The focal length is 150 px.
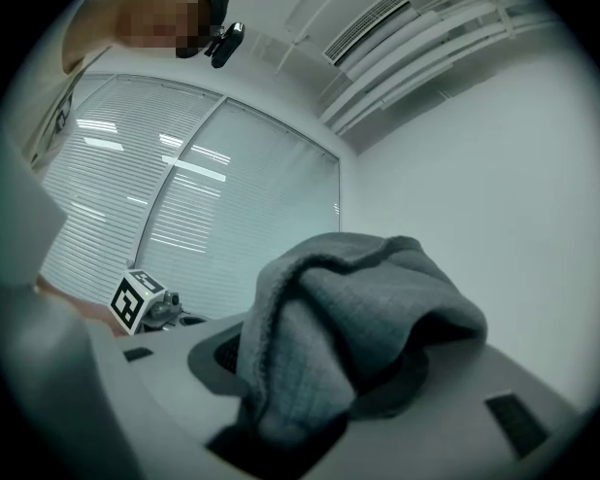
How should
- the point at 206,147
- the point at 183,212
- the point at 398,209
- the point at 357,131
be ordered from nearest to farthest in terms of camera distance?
1. the point at 183,212
2. the point at 206,147
3. the point at 398,209
4. the point at 357,131

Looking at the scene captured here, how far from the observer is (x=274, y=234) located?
78.2cm

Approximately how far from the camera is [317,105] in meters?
1.327

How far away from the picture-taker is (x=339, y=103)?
1.024 metres

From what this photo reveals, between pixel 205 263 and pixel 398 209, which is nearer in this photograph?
pixel 205 263

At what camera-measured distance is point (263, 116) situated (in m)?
0.907

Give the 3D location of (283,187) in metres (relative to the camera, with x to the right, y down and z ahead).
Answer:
(-0.101, -0.331, 0.882)

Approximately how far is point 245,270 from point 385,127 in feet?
5.893

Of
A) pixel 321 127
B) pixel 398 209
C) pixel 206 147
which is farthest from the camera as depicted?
pixel 321 127

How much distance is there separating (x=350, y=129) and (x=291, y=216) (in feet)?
5.362

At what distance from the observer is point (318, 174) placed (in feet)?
3.543

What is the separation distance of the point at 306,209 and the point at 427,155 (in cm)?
100.0

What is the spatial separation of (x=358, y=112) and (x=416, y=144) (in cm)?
60.0

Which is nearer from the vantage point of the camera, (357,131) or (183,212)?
(183,212)

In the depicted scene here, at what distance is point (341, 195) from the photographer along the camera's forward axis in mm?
1146

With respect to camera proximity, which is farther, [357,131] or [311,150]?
[357,131]

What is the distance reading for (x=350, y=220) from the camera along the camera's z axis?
1.141 meters

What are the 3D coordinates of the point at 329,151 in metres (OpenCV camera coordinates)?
(0.265, -0.802, 1.188)

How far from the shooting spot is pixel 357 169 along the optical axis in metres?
1.401

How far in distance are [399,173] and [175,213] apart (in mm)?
1485

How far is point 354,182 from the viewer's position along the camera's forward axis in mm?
1310

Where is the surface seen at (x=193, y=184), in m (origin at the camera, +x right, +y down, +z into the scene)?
(-0.519, -0.271, 0.601)

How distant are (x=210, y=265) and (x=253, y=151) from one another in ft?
2.344
